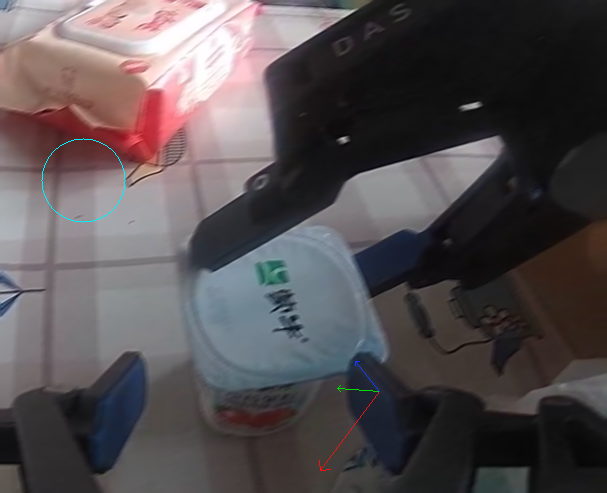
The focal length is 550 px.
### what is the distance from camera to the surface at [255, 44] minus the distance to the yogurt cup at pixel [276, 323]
25.8 centimetres.

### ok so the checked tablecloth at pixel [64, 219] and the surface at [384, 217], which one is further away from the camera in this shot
The surface at [384, 217].

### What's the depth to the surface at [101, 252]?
25.6 centimetres.

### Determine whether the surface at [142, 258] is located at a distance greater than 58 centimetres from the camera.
No.

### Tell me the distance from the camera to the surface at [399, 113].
13.5 centimetres.

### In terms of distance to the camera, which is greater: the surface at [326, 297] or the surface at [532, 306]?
The surface at [532, 306].

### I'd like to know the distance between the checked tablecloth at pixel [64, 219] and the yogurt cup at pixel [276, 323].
15.2 centimetres.

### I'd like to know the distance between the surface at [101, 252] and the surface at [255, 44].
24.9 centimetres.

